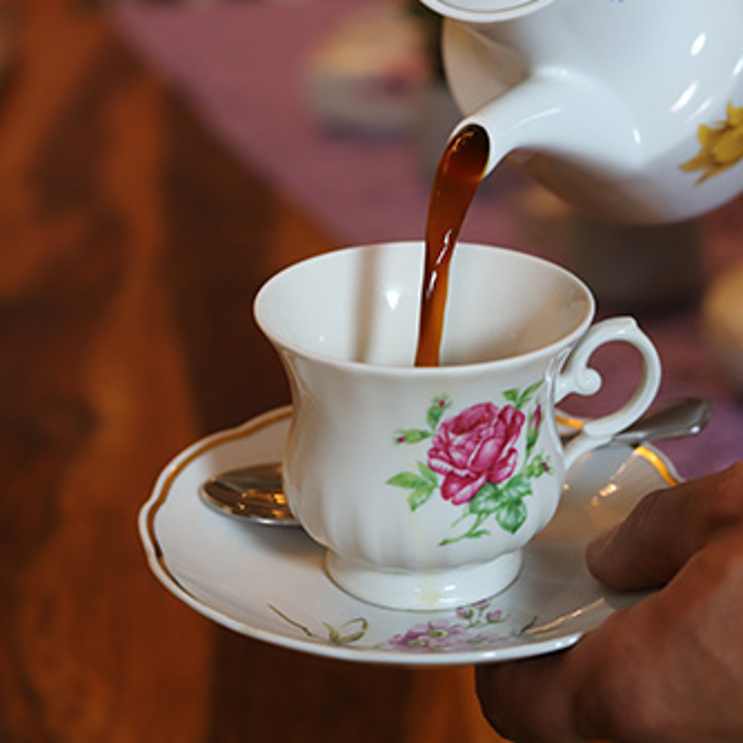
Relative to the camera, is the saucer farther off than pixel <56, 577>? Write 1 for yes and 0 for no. 0
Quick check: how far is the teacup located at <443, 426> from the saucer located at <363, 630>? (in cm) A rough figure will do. Approx. 6 cm.
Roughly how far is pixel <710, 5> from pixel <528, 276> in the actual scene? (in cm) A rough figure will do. Approx. 11 cm.
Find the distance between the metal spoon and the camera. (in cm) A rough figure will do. Approx. 64 cm.
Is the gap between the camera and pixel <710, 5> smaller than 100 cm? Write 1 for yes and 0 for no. 1
